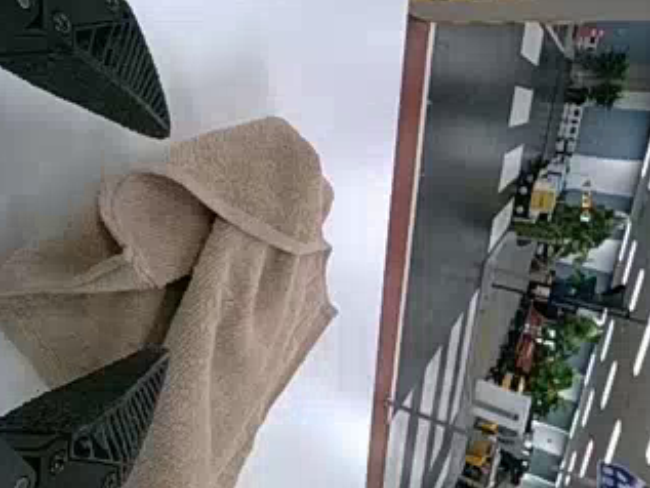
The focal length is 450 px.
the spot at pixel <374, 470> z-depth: 146.4 in.
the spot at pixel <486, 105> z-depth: 185.3 in.
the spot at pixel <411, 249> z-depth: 133.4 in.
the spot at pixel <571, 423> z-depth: 457.9 in.
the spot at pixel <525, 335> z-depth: 482.1 in.
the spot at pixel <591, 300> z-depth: 233.3 in.
